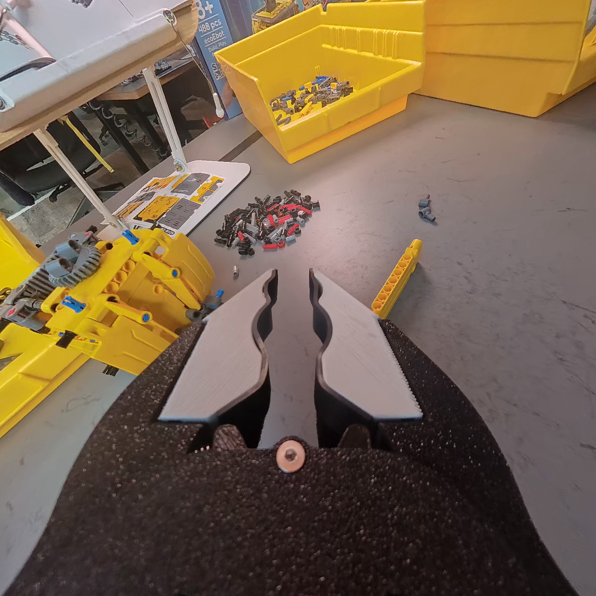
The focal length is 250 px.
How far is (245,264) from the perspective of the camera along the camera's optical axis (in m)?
0.264

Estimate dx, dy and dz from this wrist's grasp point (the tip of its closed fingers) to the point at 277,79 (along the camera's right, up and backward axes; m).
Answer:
(-0.039, 0.416, -0.340)

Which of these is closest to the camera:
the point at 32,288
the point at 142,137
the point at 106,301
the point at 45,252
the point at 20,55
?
the point at 106,301

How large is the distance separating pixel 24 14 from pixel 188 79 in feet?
6.899

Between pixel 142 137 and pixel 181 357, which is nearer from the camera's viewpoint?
pixel 181 357

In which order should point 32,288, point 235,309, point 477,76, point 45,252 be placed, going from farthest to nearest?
point 45,252 > point 477,76 > point 32,288 > point 235,309

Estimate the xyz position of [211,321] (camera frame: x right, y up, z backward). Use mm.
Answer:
(-33, -9, -95)

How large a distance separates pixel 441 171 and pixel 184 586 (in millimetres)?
338

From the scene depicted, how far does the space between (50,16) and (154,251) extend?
0.758 ft

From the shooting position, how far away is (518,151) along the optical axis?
254mm

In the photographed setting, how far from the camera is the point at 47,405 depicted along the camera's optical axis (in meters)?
0.222

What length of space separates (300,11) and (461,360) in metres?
0.655

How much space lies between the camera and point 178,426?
0.202ft

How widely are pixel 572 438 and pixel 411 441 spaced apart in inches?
5.35

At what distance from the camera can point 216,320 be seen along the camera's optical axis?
9.6cm

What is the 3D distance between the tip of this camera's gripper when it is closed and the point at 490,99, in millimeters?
356

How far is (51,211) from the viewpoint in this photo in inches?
94.30

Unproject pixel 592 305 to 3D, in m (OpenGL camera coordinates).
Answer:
(0.186, -0.005, -0.158)

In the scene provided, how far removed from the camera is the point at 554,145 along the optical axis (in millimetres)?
246

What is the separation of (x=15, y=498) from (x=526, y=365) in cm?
35.8

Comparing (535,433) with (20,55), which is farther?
(20,55)

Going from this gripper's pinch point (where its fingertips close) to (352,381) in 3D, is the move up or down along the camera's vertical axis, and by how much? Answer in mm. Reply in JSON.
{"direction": "down", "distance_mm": 39}

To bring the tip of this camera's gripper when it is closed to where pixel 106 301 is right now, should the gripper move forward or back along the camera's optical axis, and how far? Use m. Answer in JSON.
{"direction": "back", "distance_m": 0.024}

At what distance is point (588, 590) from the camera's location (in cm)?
10.0

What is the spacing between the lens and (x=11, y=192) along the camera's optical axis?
1815mm

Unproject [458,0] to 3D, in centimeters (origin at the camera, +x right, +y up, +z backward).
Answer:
(17.2, 31.7, -26.6)

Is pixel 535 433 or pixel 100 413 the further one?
pixel 100 413
